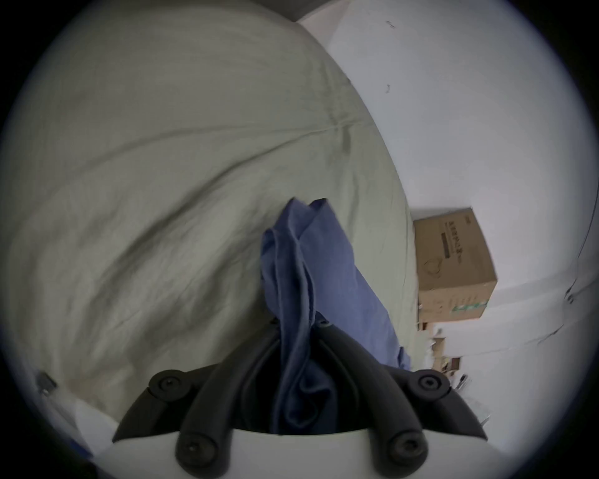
As far as I can tell, the point at [317, 324] is 8.8 cm from the camera.
distance from the point at [317, 324] to the point at [182, 266] is roughly 7.5 cm
The distance separating the point at [432, 307] and the point at [360, 173] is roughly 105.6 cm.
